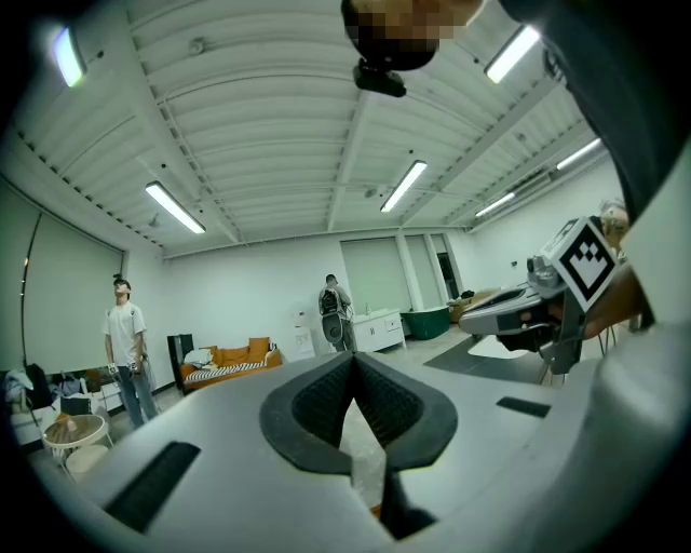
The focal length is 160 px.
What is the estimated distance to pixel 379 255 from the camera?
3845 mm

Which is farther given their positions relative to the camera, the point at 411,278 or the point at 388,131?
the point at 411,278

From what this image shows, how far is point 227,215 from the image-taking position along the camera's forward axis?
88.66 inches

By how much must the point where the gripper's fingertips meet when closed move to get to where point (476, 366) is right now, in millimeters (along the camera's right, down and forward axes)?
(492, 312, 387)

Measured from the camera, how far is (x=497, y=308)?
14.7 cm

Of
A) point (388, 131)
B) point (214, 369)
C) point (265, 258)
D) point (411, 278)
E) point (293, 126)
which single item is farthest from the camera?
point (411, 278)

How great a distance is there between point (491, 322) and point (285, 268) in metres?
3.304

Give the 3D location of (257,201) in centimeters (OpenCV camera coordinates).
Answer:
(-141.6, -112.1, 219.9)

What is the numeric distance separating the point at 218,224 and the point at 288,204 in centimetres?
117.8

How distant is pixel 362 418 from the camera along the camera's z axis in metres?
1.237

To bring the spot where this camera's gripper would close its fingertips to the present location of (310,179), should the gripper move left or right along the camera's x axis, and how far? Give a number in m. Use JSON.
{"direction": "left", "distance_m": 0.553}

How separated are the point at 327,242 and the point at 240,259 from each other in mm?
1849

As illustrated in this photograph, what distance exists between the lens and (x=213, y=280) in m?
2.677

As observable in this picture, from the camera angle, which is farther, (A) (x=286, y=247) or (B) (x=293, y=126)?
(A) (x=286, y=247)

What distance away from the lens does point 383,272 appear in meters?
3.768

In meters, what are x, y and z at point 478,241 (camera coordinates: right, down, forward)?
(4.313, -1.098, 4.580)

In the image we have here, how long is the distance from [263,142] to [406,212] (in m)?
3.158

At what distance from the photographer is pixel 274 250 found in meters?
3.140

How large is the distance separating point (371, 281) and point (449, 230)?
3.052m

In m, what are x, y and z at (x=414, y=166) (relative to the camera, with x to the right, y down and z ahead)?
(0.782, -1.307, 1.704)

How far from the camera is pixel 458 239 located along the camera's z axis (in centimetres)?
443.9

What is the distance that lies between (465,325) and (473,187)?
4079 millimetres

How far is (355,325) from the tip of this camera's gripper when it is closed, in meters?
2.776

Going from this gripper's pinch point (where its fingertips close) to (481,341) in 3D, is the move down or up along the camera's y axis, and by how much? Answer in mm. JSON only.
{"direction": "down", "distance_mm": 305}

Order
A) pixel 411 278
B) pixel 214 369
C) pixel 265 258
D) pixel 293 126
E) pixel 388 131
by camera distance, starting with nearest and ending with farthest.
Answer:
pixel 293 126 < pixel 388 131 < pixel 214 369 < pixel 265 258 < pixel 411 278

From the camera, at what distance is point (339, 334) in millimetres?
2454

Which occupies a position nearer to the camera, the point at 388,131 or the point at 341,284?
the point at 388,131
